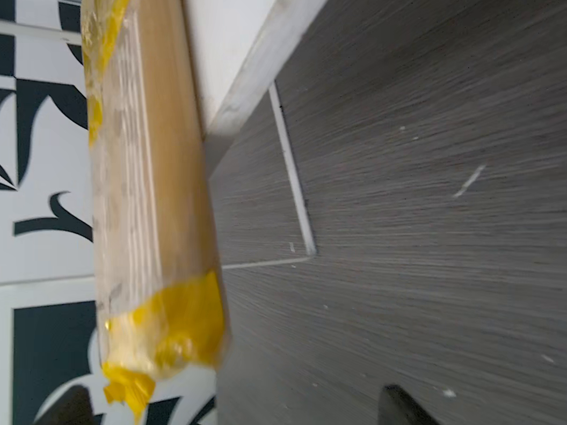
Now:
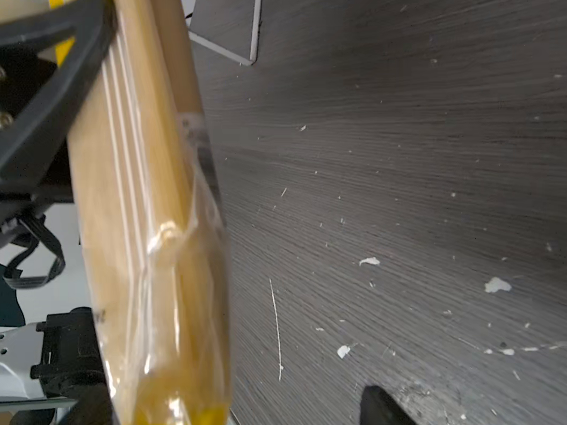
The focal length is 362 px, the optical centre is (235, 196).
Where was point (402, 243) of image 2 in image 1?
out of view
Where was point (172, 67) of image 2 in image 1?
moved
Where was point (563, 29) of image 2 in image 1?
out of view
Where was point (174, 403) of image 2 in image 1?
moved
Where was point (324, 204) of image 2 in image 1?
out of view
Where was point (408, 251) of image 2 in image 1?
out of view
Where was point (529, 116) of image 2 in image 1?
out of view
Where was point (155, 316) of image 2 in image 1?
moved
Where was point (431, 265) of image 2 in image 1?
out of view
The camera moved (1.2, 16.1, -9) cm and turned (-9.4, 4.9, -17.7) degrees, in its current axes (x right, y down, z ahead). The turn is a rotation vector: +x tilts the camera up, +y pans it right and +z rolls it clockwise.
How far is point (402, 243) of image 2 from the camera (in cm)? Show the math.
In image 1: out of view, so can't triangulate
Depth: about 22.4 cm
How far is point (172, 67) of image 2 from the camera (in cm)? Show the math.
In image 1: it moved, so can't triangulate
Depth: about 12.3 cm
